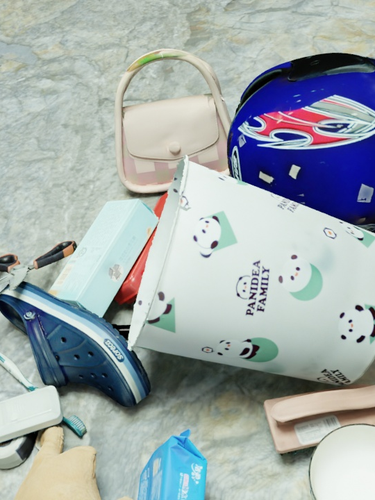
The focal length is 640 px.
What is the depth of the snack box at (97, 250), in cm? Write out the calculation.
Edges: (137, 199), (75, 304)
Physical size: about 16.7 cm
Size in pixels = sqrt((137 - 75)^2 + (304 - 199)^2) = 122 px
Distance from the camera = focal length * physical size / size in pixels = 640 * 16.7 / 122 = 87.6 cm
